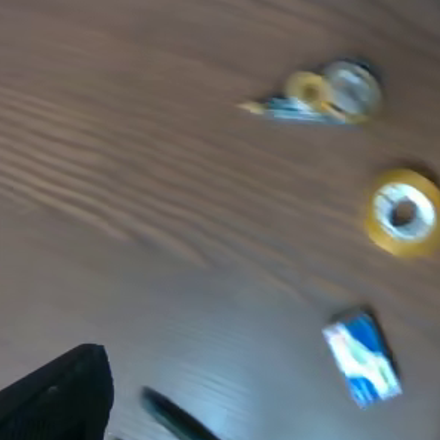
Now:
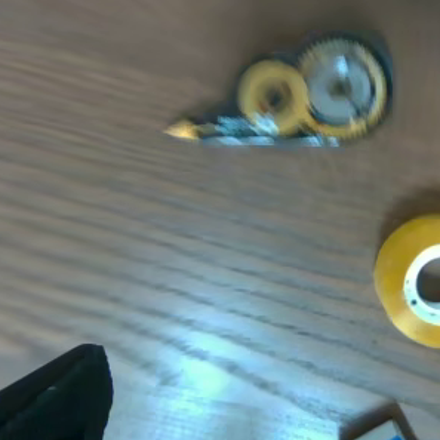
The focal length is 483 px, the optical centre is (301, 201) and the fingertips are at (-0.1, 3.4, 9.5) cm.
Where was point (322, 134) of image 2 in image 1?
[339, 117]
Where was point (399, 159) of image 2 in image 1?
[385, 138]
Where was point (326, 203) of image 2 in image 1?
[337, 162]
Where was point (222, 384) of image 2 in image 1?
[256, 275]
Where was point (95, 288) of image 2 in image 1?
[186, 203]
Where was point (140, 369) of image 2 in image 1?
[203, 258]
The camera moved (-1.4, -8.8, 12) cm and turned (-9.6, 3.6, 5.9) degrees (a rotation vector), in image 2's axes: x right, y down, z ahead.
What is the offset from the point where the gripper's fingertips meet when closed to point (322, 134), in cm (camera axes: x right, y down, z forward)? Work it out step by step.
Same point in image 1: (339, 117)
Lens distortion: small
Without the rotation = (339, 117) rotated by (9.6, -3.6, -5.9) degrees = (296, 29)
Shift in y = 29 - 134 = -105 px
Pixels from centre = 29 - 201 = -172 px
Depth = (focal length · move down - pixels from centre · move ahead) / shift = (483 · (-8.8) - (-172) · 12) / (-105) = (-4250.4 - (-2064)) / (-105) = -2186.4 / (-105) = 20.8 cm
Right of the camera = (x - centre x) · depth / focal length = (322 - 301) · 20.8 / 483 = 0.9 cm
Down from the camera = (y - centre y) · depth / focal length = (134 - 201) · 20.8 / 483 = -2.9 cm
Offset = (right, down, depth) - fingertips = (0.9, -2.9, 20.8) - (-0.1, 3.4, 9.5) = (1.0, -6.3, 11.3) cm
Between the fingers? no
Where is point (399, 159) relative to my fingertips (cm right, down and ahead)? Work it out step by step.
Same point in image 1: (385, 138)
Lens distortion: small
Without the rotation = (385, 138) rotated by (9.6, -3.6, -5.9) degrees = (345, 47)
Shift in y = 47 - 159 = -112 px
Pixels from centre = 47 - 201 = -154 px
Depth = (focal length · move down - pixels from centre · move ahead) / shift = (483 · (-8.8) - (-154) · 12) / (-112) = (-4250.4 - (-1848)) / (-112) = -2402.4 / (-112) = 21.4 cm
Right of the camera = (x - centre x) · depth / focal length = (399 - 301) · 21.4 / 483 = 4.3 cm
Down from the camera = (y - centre y) · depth / focal length = (159 - 201) · 21.4 / 483 = -1.9 cm
Offset = (right, down, depth) - fingertips = (4.3, -1.9, 21.4) - (-0.1, 3.4, 9.5) = (4.4, -5.3, 11.9) cm
Between the fingers? no
